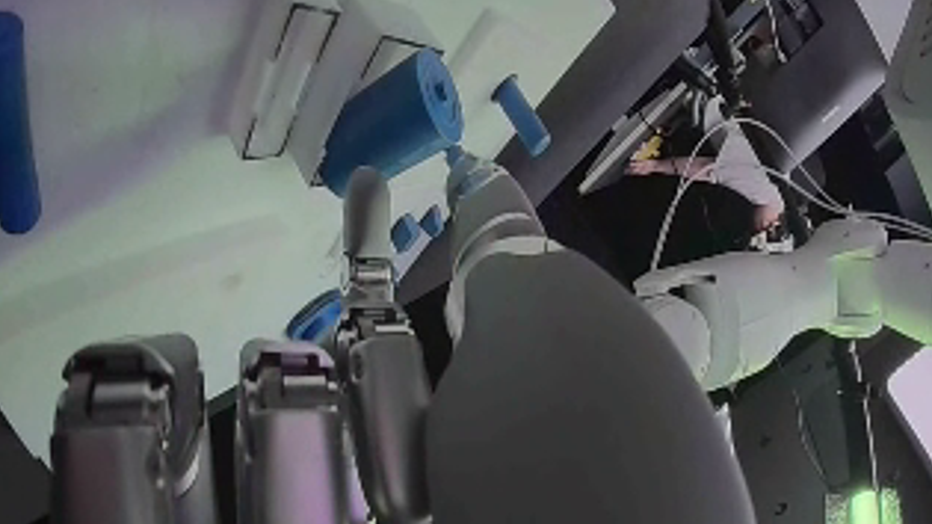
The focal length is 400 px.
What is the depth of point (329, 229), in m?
0.253
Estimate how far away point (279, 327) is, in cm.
32.2
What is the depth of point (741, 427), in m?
2.356
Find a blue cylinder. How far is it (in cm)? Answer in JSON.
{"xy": [403, 116], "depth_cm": 13.9}
